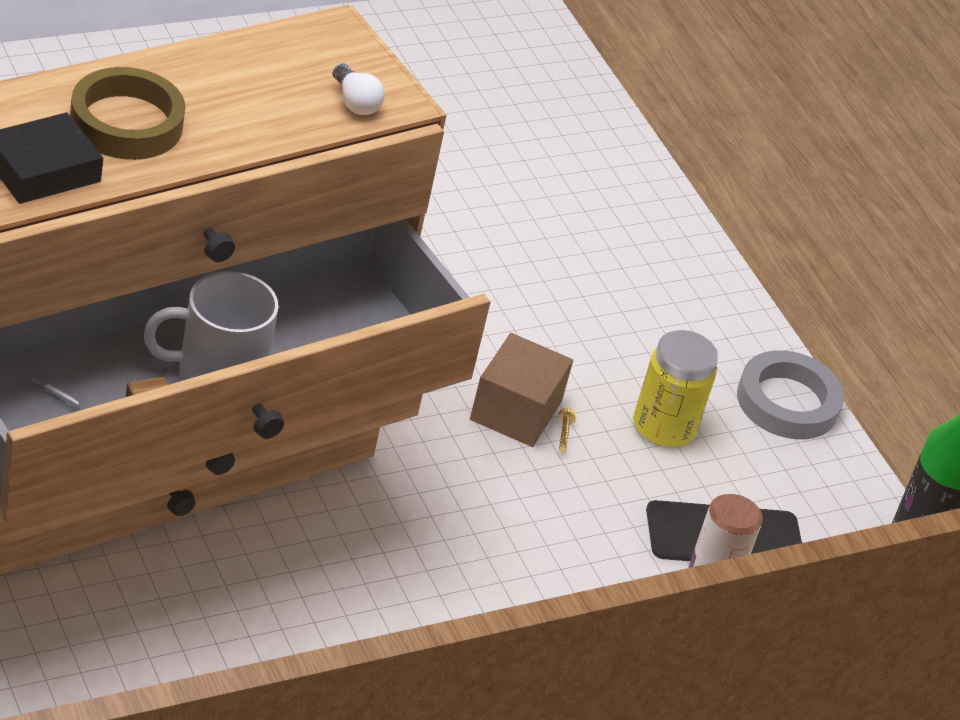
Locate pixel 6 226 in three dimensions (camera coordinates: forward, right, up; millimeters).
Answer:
(2242, -395, 111)

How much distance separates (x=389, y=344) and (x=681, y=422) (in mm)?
490

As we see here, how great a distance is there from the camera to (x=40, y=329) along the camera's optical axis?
7.949ft

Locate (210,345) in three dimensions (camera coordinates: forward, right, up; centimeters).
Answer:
(239.2, -24.0, 1.3)

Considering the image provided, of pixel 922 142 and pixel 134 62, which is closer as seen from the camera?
pixel 134 62

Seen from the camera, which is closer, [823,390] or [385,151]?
[385,151]

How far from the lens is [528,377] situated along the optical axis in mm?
2779

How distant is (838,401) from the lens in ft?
9.509

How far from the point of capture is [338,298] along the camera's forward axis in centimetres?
257.0

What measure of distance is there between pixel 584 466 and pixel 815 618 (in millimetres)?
722

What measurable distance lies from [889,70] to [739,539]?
2107 mm

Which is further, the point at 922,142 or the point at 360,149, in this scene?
the point at 922,142

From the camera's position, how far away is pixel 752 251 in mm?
4116

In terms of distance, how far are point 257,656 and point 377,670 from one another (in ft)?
2.133

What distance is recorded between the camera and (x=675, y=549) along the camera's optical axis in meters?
2.716

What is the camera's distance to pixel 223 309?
2461 mm

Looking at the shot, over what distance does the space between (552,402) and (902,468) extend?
1158 millimetres

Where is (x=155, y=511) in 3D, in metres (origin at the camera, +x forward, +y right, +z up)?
(2.599, -0.314, -0.147)

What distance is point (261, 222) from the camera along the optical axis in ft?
7.861

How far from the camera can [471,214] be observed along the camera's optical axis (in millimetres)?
3054

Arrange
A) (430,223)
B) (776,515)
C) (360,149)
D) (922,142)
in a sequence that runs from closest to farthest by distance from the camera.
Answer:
1. (360,149)
2. (776,515)
3. (430,223)
4. (922,142)

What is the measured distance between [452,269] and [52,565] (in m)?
0.635

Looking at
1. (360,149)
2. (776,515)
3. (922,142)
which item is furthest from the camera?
(922,142)
